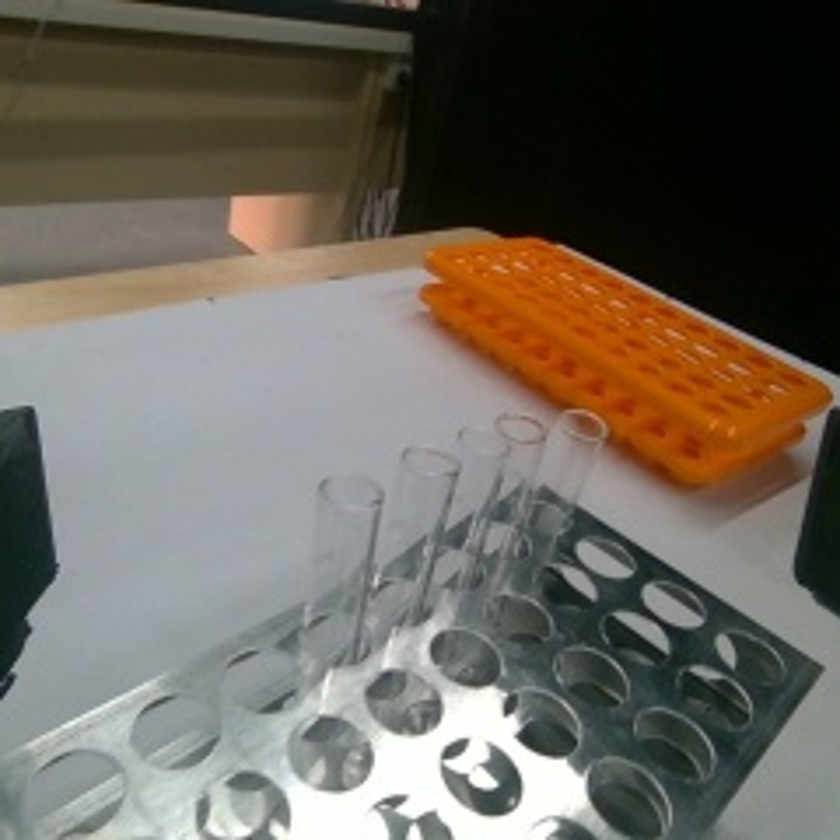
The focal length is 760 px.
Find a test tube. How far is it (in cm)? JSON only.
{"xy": [344, 533], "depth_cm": 17.8}
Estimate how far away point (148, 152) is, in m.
1.674
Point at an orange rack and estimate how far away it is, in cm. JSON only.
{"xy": [705, 404], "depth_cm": 40.3}
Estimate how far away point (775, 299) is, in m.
1.140
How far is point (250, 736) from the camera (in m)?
0.163
